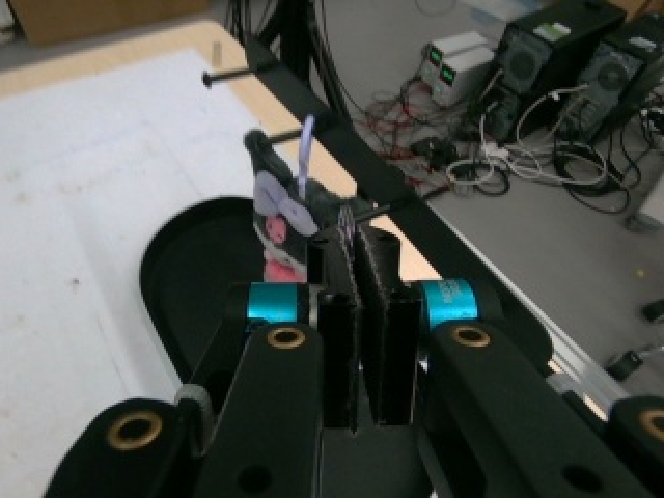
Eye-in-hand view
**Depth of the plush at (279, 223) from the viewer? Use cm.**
28.0 cm

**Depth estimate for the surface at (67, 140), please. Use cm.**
47.8 cm

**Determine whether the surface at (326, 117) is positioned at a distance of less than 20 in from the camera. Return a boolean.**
true

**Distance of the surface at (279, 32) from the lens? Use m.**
1.365 m

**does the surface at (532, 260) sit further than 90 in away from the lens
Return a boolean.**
false

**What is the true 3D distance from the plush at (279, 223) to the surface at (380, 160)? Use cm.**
8.7 cm

